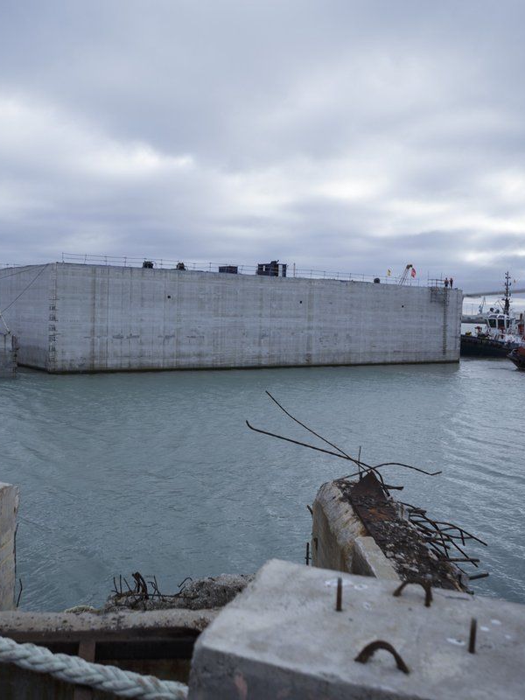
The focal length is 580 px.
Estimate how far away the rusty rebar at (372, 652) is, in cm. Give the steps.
Edges: (354, 657), (410, 670)
Physical size ≈ 14.9 cm
Size in pixels = √((410 - 354)² + (670 - 657)²) = 57 px
Depth = focal length · physical size / size in pixels = 580 · 14.9 / 57 = 151.6 cm
